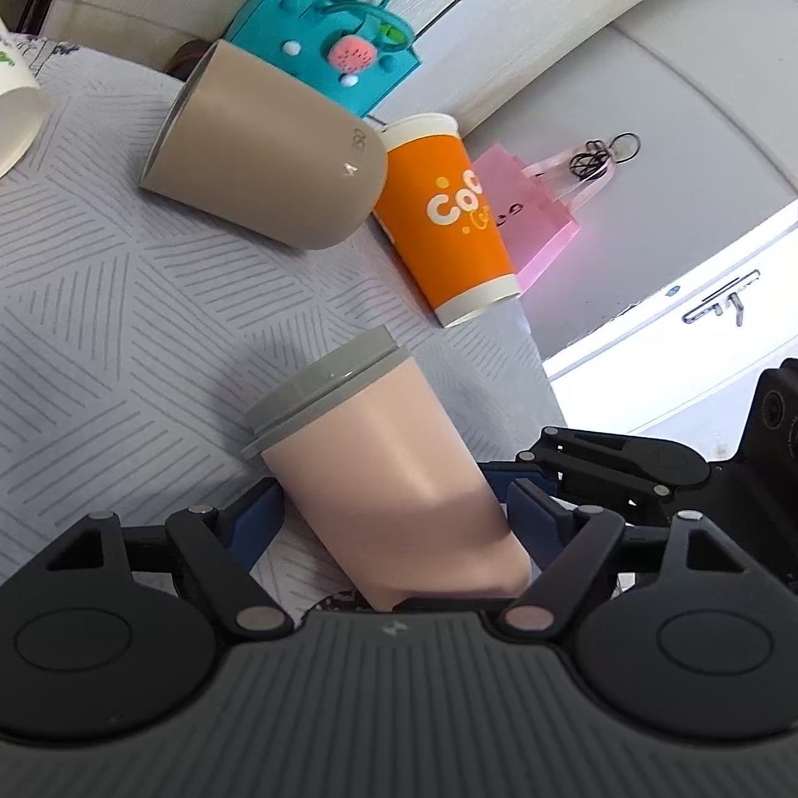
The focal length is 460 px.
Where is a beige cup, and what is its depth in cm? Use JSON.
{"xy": [356, 436], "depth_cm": 12.5}
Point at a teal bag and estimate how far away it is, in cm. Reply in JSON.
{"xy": [350, 51], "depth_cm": 57.4}
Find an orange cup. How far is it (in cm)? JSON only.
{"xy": [432, 209], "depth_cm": 27.4}
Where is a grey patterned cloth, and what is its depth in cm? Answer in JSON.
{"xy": [87, 331], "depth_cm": 13.2}
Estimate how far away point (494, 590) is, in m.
0.132
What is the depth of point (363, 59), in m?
0.597
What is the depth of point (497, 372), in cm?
33.9
